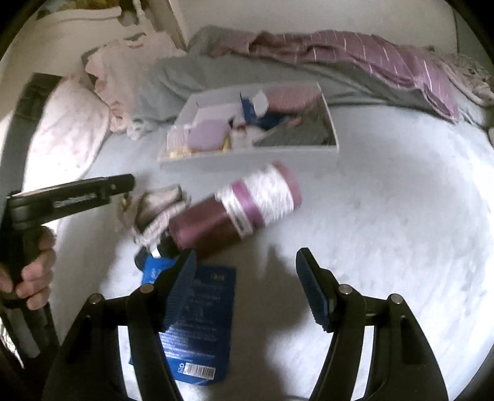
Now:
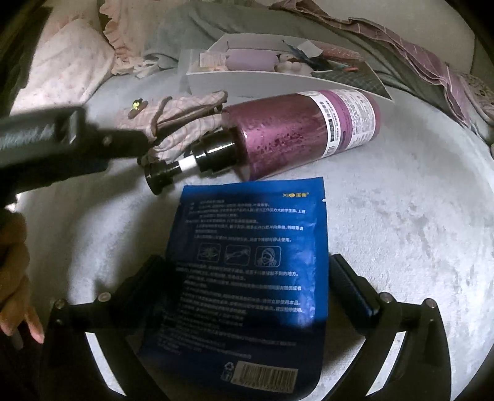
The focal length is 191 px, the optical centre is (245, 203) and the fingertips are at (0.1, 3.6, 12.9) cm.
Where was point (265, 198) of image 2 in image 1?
[197, 276]
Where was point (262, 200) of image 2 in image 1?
[196, 278]
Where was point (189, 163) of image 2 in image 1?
[157, 252]
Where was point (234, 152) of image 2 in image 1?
[177, 248]
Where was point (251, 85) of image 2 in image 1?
[202, 166]
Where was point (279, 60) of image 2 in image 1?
[232, 127]
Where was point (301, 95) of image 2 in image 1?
[215, 200]
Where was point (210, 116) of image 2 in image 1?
[173, 206]
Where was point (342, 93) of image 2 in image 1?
[254, 180]
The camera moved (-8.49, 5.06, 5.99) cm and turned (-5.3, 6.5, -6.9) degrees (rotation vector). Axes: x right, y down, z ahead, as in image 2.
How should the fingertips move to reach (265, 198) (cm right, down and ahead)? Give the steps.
Same point in image 1: (197, 276)
Lens distortion: small
Without the rotation = (197, 276) rotated by (5.3, -6.5, 6.9) degrees = (167, 251)
Parallax in x = 167 - 265 = -98 px
Pixels from centre = 167 - 245 = -78 px
Depth = (focal length × move right - pixels from centre × move ahead) / parallax = (191 × (-8.49) - (-78) × 5.99) / (-98) = (-1621.59 - (-467.22)) / (-98) = -1154.37 / (-98) = 11.8 cm
Right of the camera = (x - centre x) × depth / focal length = (265 - 245) × 11.8 / 191 = 1.2 cm
Down from the camera = (y - centre y) × depth / focal length = (198 - 203) × 11.8 / 191 = -0.3 cm
Offset = (right, down, depth) - fingertips = (1.2, -0.3, 11.8) - (0.1, 3.6, 12.9) = (1.1, -3.9, -1.1) cm
Between the fingers? no
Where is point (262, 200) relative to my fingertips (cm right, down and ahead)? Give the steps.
Same point in image 1: (196, 278)
Lens distortion: too large to triangulate
Depth by eye ≈ 11.1 cm
Right of the camera = (x - centre x) × depth / focal length = (262 - 245) × 11.1 / 191 = 1.0 cm
Down from the camera = (y - centre y) × depth / focal length = (200 - 203) × 11.1 / 191 = -0.2 cm
Offset = (right, down, depth) - fingertips = (1.0, -0.2, 11.1) - (0.1, 3.6, 12.9) = (0.9, -3.8, -1.8) cm
Between the fingers? no
